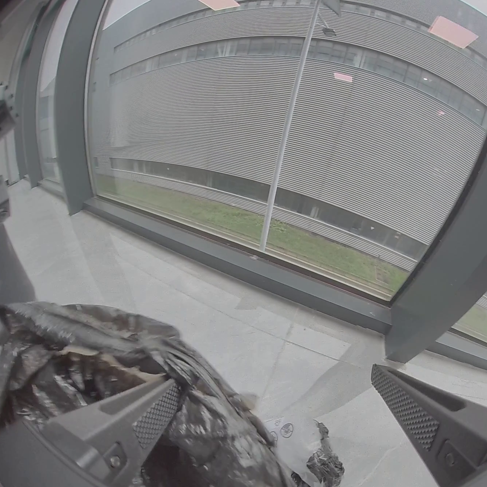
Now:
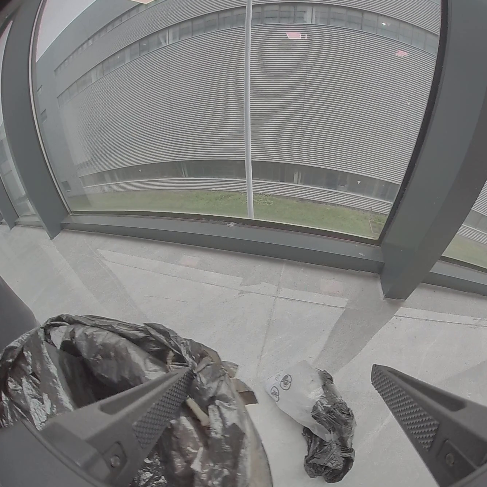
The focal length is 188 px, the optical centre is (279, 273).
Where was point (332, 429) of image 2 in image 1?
[323, 479]
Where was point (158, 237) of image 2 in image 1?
[177, 250]
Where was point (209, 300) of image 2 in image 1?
[219, 329]
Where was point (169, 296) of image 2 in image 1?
[178, 315]
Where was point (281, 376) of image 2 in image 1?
[282, 423]
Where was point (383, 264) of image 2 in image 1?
[391, 326]
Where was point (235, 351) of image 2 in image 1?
[239, 387]
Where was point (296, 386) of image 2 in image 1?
[297, 437]
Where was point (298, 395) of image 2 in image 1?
[297, 444]
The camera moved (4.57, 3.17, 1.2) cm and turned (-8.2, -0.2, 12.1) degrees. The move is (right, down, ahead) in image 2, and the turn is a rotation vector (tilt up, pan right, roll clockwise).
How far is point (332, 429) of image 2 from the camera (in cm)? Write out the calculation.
In image 1: (323, 479)
Lens distortion: too large to triangulate
Depth ~ 20.2 cm
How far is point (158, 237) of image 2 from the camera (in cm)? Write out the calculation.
In image 1: (177, 250)
Lens distortion: too large to triangulate
Depth ~ 52.3 cm
